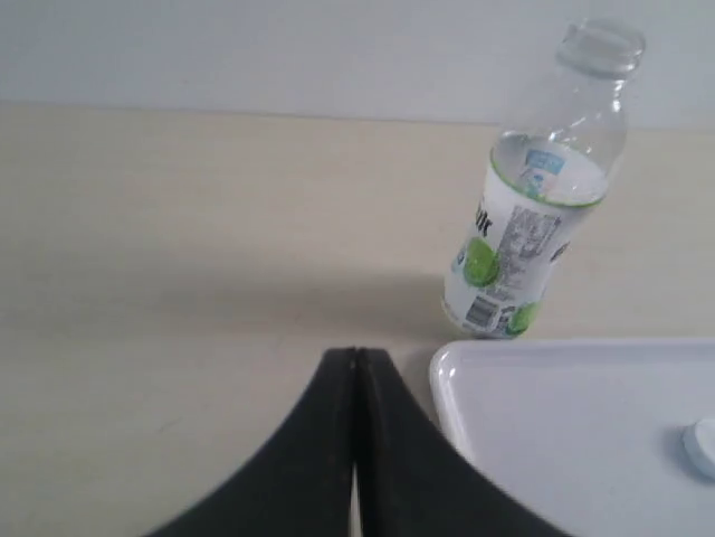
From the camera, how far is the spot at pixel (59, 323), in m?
0.36
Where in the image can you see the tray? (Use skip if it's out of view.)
(559, 415)
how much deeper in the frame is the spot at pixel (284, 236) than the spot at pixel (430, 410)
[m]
0.10
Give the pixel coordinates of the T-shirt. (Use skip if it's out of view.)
skip
